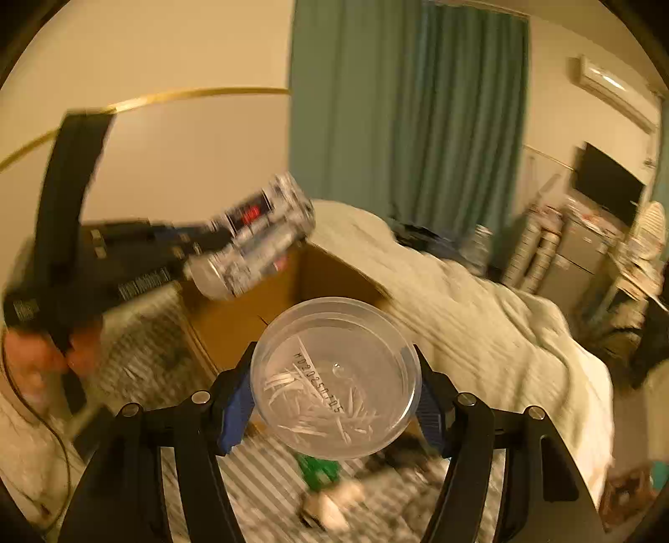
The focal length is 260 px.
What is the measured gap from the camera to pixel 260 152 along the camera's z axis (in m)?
0.794

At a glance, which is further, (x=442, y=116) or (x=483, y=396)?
(x=442, y=116)

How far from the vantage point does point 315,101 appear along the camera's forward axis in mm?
917

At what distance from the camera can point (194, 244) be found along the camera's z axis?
0.531 ft

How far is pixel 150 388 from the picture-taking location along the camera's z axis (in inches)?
12.81

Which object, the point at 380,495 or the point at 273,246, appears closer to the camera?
the point at 273,246

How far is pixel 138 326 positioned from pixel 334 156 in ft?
3.767

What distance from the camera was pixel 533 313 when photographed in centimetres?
56.5

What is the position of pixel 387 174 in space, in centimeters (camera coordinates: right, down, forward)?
(38.1, -75.6, 172.0)

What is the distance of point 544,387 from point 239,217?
1.761 feet

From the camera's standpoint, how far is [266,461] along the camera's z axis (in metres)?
0.266

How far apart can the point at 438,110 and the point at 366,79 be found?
978mm

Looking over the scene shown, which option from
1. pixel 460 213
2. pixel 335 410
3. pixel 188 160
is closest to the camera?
pixel 335 410

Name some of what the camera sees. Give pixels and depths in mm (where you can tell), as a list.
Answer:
- box [335,276]: 437 mm
- clear plastic bottle [335,376]
- packet [259,238]: 208 mm

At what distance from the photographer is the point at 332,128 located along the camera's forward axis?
109.1 centimetres

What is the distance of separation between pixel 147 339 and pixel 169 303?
103mm

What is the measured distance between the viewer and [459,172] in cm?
187.7

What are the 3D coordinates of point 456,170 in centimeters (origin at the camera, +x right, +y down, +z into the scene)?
(103.8, -92.9, 188.6)
